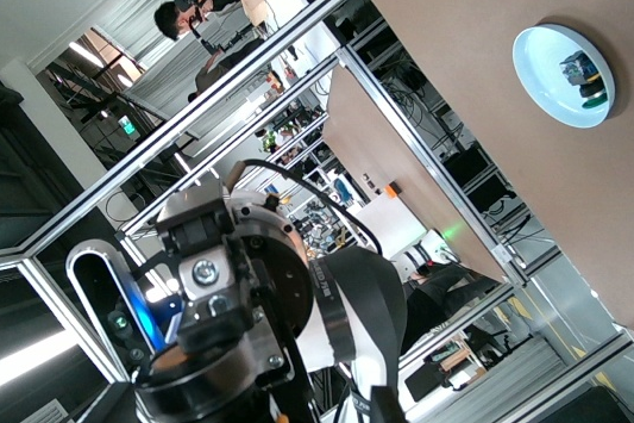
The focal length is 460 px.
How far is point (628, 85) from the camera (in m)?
0.62
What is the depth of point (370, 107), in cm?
198.3
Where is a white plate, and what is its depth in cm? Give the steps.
Pixel: (543, 47)
Opposite edges: (522, 31), (606, 116)
Size in pixels = √((606 - 522)² + (116 - 31)²) = 120 px
True size ≈ 18.0 cm
Depth = focal length × true size / size in pixels = 460 × 18.0 / 120 = 69.0 cm
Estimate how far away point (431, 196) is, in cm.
210.4
